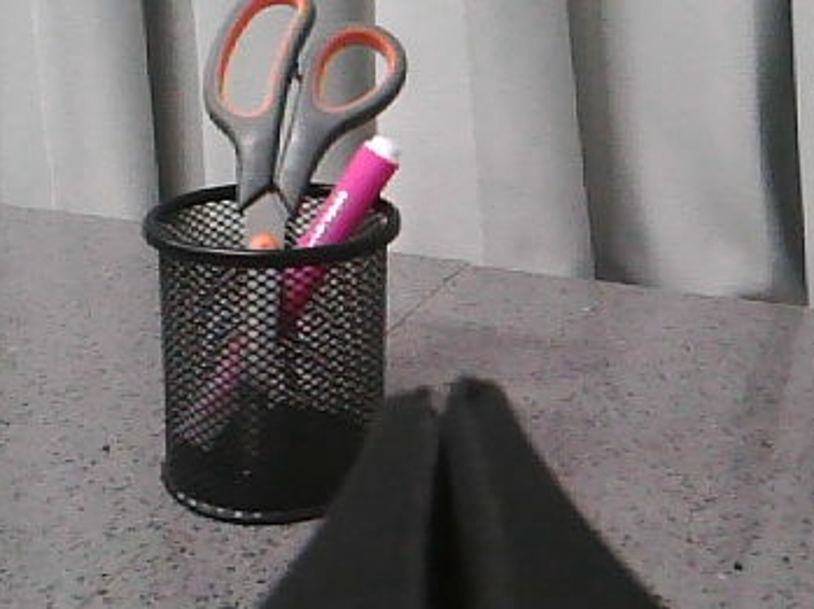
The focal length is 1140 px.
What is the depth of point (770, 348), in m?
0.540
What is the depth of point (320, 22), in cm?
69.0
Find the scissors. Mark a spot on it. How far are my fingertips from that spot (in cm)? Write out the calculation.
Where the fingertips would meet: at (453, 473), depth ≈ 11.7 cm
Scissors: at (276, 164), depth ≈ 44.1 cm
Ahead = object depth - fingertip depth = 44.1 - 11.7 = 32.4 cm
Right of the fingertips ≈ -6.7 cm
Down from the fingertips ≈ -3.1 cm
Straight-line distance = √(ahead² + right² + down²) = √(32.4² + (-6.7)² + (-3.1)²) = 33.2 cm
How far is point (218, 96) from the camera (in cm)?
44.9
